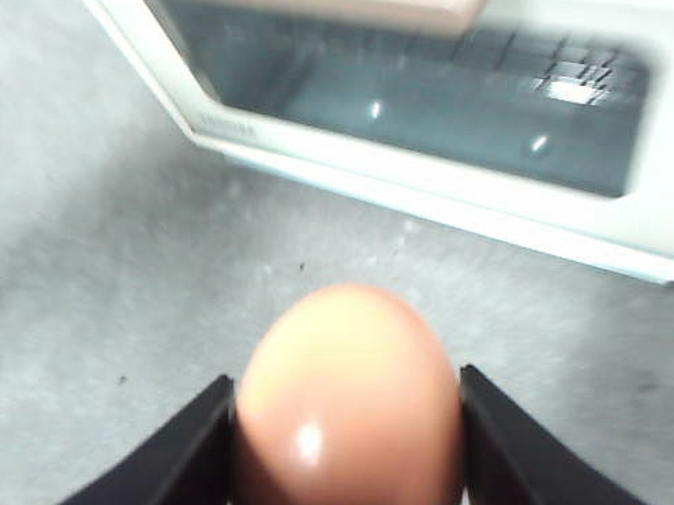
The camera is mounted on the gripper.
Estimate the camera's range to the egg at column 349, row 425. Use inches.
3.5 in.
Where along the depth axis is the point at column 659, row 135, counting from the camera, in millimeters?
214 mm.
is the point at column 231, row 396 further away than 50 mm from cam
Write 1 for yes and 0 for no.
1
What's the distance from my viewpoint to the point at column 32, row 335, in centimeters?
39.9 cm.
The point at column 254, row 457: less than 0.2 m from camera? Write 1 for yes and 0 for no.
1
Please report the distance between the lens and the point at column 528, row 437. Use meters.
0.091 m.
